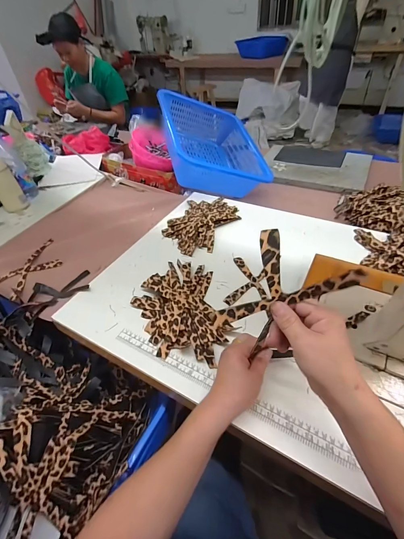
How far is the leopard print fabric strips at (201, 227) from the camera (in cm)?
71.4
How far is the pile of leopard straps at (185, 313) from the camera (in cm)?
50.7
